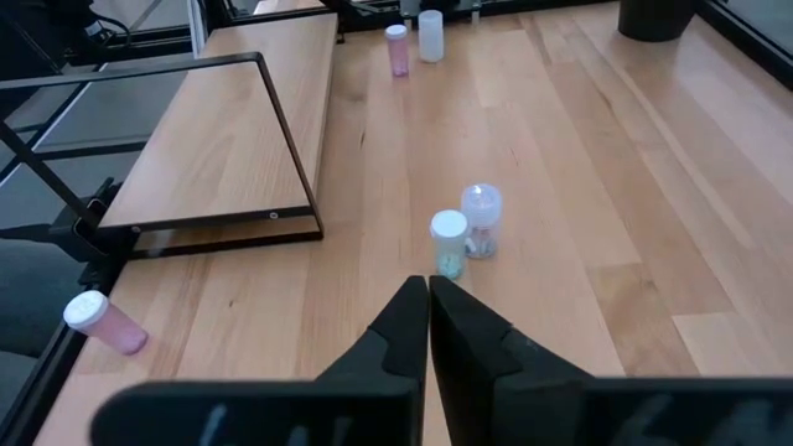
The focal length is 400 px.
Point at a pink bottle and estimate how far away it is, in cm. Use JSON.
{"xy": [94, 316], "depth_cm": 28.4}
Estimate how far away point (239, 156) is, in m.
0.406
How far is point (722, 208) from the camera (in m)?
0.353
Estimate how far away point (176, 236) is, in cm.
40.7
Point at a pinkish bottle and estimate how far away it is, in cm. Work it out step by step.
Position in the image: (398, 30)
Endpoints: (396, 25), (398, 75)
Size in the image = √((398 - 396)² + (75 - 25)²) = 50 px
Real size ≈ 6.4 cm
Depth = focal length × real size / size in the image = 400 × 6.4 / 50 = 51.2 cm
